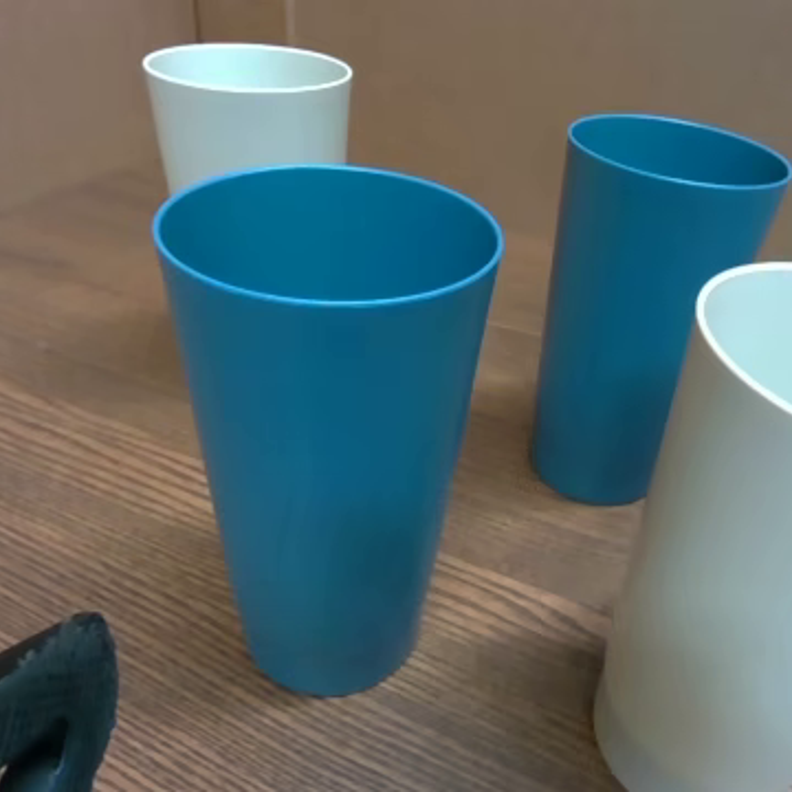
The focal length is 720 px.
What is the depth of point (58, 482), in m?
0.326
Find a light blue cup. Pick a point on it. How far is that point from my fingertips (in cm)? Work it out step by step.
Where the fingertips would meet: at (467, 651), depth: about 9.5 cm
Light blue cup: at (331, 260), depth: about 23.6 cm
Ahead = object depth - fingertip depth = 23.6 - 9.5 = 14.1 cm
Right of the fingertips: about -4.6 cm
Down from the fingertips: about -7.9 cm
Total distance = sqrt(ahead^2 + right^2 + down^2) = sqrt(14.1^2 + (-4.6)^2 + (-7.9)^2) = 16.8 cm
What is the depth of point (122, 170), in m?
0.634
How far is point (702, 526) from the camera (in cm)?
17.0
